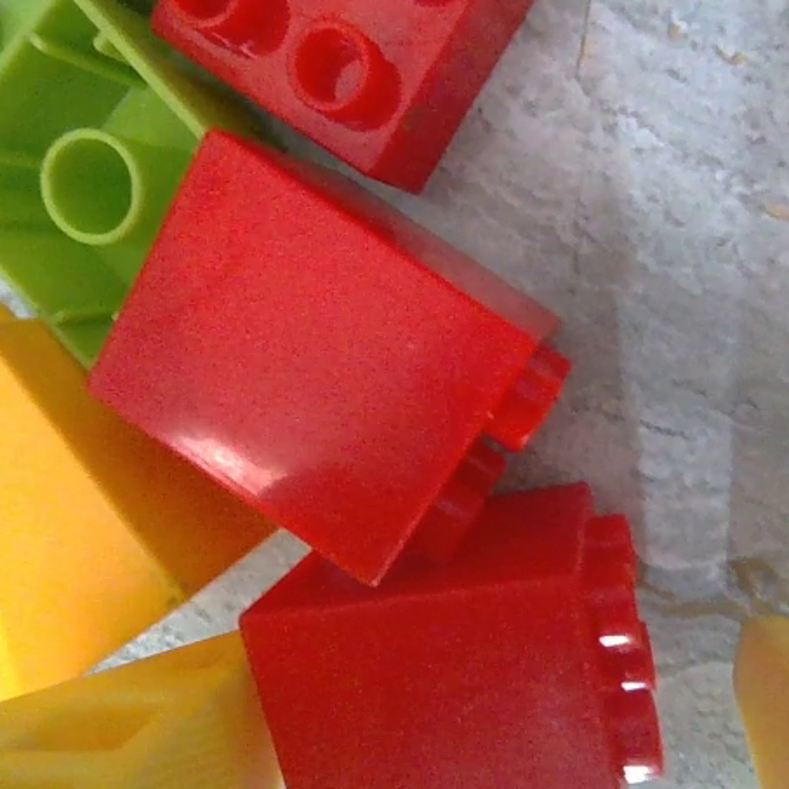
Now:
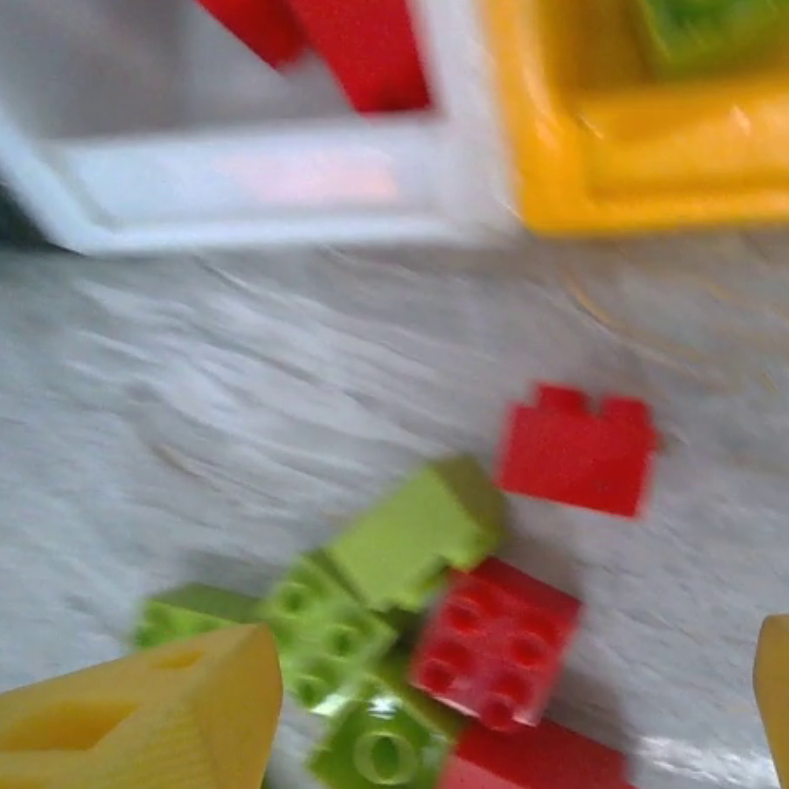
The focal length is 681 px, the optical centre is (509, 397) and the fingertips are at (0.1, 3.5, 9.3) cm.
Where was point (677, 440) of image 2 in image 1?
out of view
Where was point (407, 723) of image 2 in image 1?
[147, 112]
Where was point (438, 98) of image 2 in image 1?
out of view
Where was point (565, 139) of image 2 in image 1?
out of view
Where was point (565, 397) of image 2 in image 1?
out of view
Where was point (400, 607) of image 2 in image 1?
out of view
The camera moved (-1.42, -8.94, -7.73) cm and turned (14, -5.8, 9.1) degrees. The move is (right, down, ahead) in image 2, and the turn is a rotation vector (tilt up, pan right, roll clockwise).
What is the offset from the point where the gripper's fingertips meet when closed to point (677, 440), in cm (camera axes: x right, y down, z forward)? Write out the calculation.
Match in image 1: out of view, so can't triangulate
Depth: about 16.8 cm
Right of the camera = (x - centre x) * depth / focal length = (677 - 509) * 16.8 / 681 = 4.1 cm
Down from the camera = (y - centre y) * depth / focal length = (440 - 397) * 16.8 / 681 = 1.1 cm
From the fingertips = (right, down, depth) - fingertips = (4.1, 1.1, 16.8) - (0.1, 3.5, 9.3) = (4.0, -2.4, 7.5) cm
Is that point where the fingertips would close? no
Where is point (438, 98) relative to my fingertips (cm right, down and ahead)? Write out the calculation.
Match in image 1: out of view, so can't triangulate
Depth: about 12.7 cm
Right of the camera = (x - centre x) * depth / focal length = (438 - 509) * 12.7 / 681 = -1.3 cm
Down from the camera = (y - centre y) * depth / focal length = (98 - 397) * 12.7 / 681 = -5.6 cm
From the fingertips = (right, down, depth) - fingertips = (-1.3, -5.6, 12.7) - (0.1, 3.5, 9.3) = (-1.4, -9.1, 3.4) cm
Is that point where the fingertips would close? no
